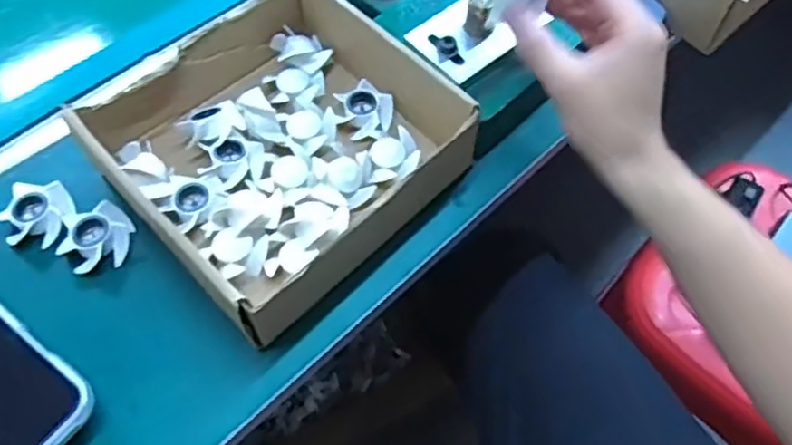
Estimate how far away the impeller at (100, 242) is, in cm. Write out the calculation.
Opposite edges: (56, 248), (130, 247)
True size ≈ 4.8 cm
Size in the image = √((130 - 56)² + (248 - 247)²) = 74 px
Focal length ≈ 690 px
Depth = focal length · true size / size in the image = 690 · 4.8 / 74 = 44.8 cm
